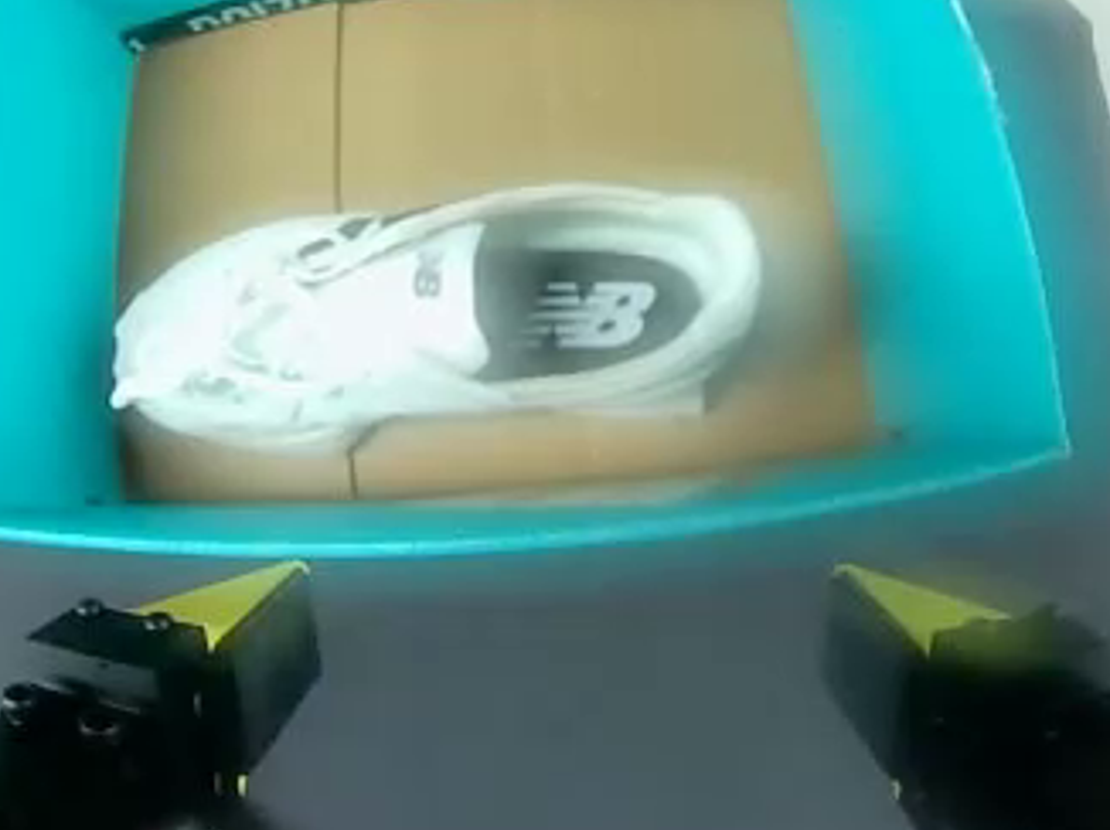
Prompt: Is the width of the white sneaker above 0.036 meters?
a) Yes
b) No
Response: a)

Prompt: What depth would a depth sensor at the camera report for the white sneaker?
a) 0.249 meters
b) 0.371 meters
Response: a)

